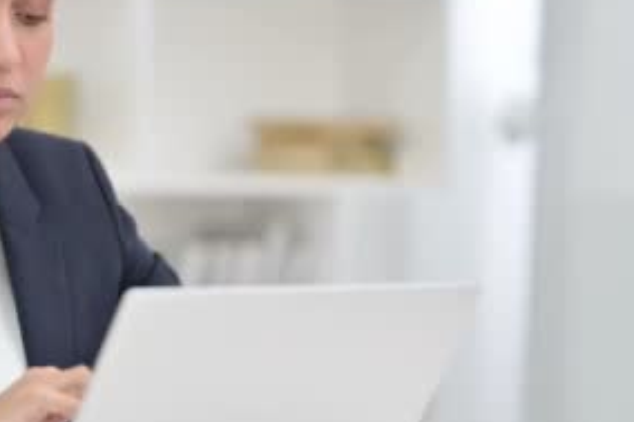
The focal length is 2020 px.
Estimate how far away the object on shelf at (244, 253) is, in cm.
398.0
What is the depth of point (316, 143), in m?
4.086
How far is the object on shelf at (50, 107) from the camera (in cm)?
382.2
